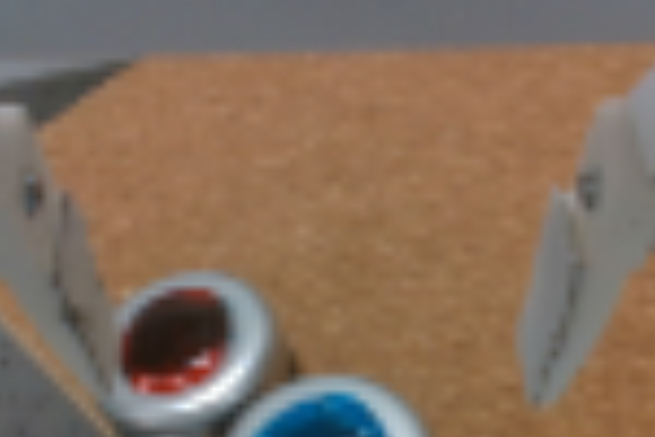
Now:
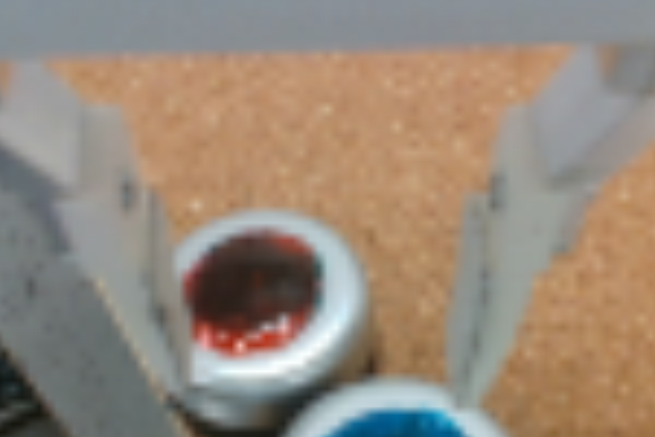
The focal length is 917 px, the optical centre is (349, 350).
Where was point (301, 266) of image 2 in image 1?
[213, 310]
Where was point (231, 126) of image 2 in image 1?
[147, 223]
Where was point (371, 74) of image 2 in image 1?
[256, 154]
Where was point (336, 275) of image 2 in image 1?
[243, 311]
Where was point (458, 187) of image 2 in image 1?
[344, 227]
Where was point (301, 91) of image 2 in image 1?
[200, 182]
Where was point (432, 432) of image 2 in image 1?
[337, 409]
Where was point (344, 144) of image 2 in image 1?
[244, 215]
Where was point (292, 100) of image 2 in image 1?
[194, 190]
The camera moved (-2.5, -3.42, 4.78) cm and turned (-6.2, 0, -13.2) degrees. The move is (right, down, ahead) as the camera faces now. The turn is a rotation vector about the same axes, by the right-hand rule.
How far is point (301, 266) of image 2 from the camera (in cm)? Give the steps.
Match in image 1: (213, 310)
Lens distortion: small
With the camera's turn undone = (213, 310) rotated by (6.2, 0, 13.2) degrees = (236, 180)
Shift in y = 180 - 266 = -86 px
Pixels from centre = 180 - 350 = -170 px
Depth = (focal length × move down - pixels from centre × move ahead) / shift = (917 × (-3.42) - (-170) × 4.78) / (-86) = (-3136.14 - (-812.6)) / (-86) = -2323.54 / (-86) = 27.0 cm
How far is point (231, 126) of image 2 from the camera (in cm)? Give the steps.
Match in image 1: (147, 223)
Lens distortion: small
With the camera's turn undone = (147, 223) rotated by (6.2, 0, 13.2) degrees = (189, 76)
Shift in y = 76 - 126 = -50 px
Pixels from centre = 76 - 350 = -274 px
Depth = (focal length × move down - pixels from centre × move ahead) / shift = (917 × (-3.42) - (-274) × 4.78) / (-50) = (-3136.14 - (-1309.72)) / (-50) = -1826.42 / (-50) = 36.5 cm
